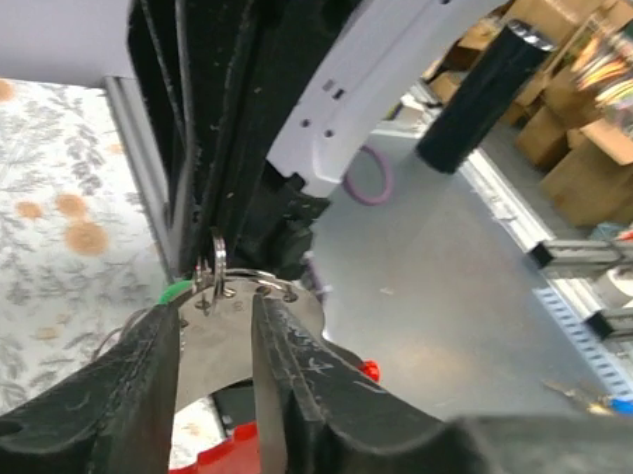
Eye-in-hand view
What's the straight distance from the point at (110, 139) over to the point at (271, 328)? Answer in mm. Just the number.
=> 553
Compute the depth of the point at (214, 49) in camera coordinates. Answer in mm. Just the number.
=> 131
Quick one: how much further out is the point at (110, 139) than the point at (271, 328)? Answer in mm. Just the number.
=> 497
